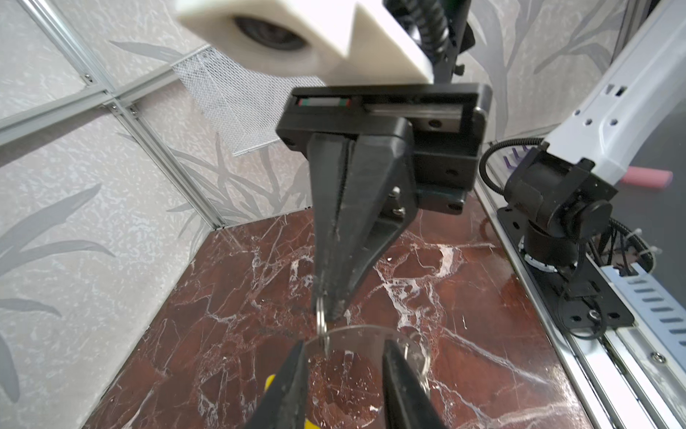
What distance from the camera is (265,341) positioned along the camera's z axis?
0.41 meters

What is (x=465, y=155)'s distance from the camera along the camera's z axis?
0.11 meters

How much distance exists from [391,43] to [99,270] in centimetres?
68.9

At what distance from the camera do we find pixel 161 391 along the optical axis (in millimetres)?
412

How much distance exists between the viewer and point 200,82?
47.4 centimetres

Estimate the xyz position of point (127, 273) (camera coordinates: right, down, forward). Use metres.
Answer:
(-0.478, 0.122, 0.555)

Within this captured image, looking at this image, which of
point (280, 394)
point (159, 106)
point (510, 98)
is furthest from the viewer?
point (159, 106)

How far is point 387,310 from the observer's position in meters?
0.38

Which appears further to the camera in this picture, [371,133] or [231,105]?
[231,105]

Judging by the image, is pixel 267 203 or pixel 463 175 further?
pixel 267 203

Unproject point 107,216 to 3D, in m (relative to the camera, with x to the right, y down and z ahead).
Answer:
(-0.511, 0.004, 0.541)

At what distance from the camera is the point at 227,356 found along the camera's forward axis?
41.6 centimetres

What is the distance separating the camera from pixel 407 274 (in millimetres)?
408

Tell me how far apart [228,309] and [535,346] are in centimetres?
49.5

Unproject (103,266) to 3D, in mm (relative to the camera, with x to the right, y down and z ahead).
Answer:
(-496, 100, 518)

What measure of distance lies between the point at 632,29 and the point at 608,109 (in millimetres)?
384

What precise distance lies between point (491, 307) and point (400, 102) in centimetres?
32.2

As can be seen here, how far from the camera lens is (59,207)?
1.546 ft

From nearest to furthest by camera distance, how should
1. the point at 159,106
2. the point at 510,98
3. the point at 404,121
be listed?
1. the point at 404,121
2. the point at 510,98
3. the point at 159,106

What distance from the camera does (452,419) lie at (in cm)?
26.5

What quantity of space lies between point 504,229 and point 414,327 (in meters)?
0.21

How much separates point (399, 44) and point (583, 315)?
14.30 inches

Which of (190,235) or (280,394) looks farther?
(190,235)
